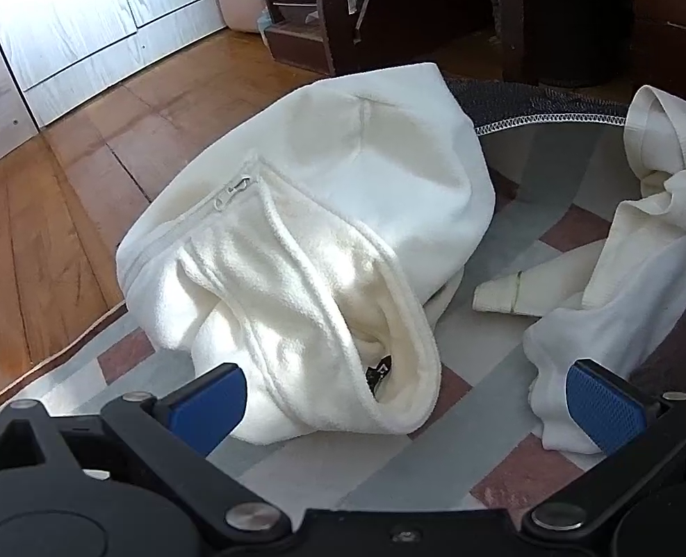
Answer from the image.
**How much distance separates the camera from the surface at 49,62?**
116.3 cm.

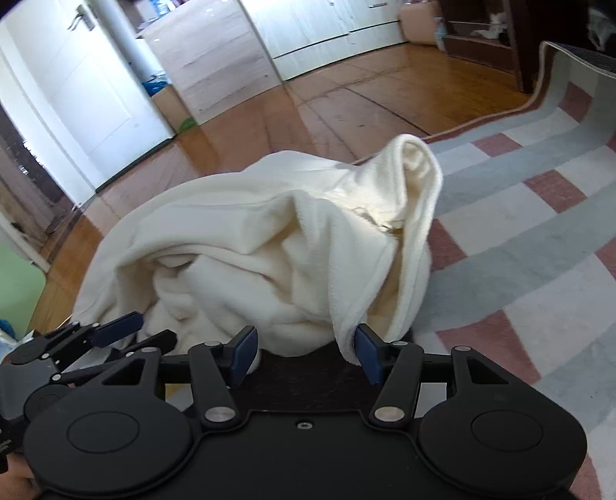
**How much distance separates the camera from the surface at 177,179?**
77.1 cm.

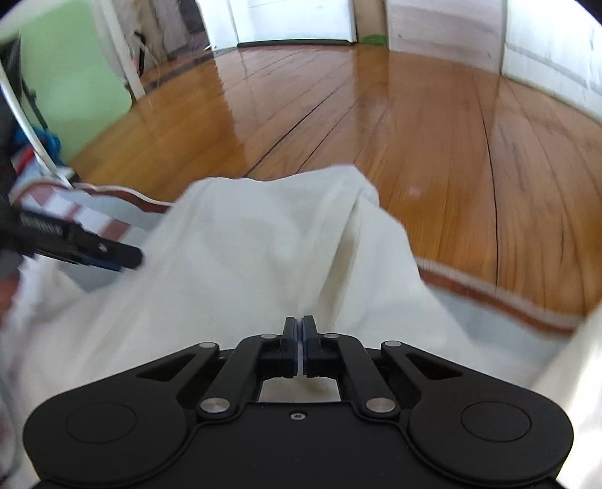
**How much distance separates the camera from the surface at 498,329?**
20.3 cm.

